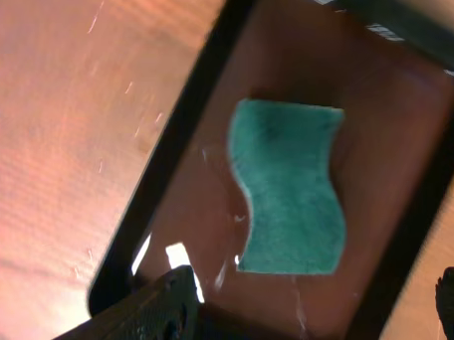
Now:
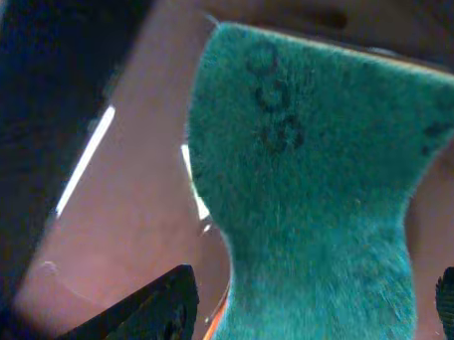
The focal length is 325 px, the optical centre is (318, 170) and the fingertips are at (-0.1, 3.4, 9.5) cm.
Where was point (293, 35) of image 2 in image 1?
[268, 101]
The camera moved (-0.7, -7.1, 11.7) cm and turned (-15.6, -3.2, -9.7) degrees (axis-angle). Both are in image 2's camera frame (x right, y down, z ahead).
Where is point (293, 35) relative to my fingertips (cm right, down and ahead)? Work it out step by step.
Same point in image 1: (268, 101)
Lens distortion: too large to triangulate
Depth ≈ 9.9 cm
Right of the camera = (x − centre x) × depth / focal length = (293 − 318) × 9.9 / 325 = -0.8 cm
Down from the camera = (y − centre y) × depth / focal length = (35 − 170) × 9.9 / 325 = -4.1 cm
From the fingertips = (right, down, depth) − fingertips = (-0.8, -4.1, 9.9) − (-0.1, 3.4, 9.5) = (-0.7, -7.5, 0.4) cm
Is that point where the fingertips would close? no
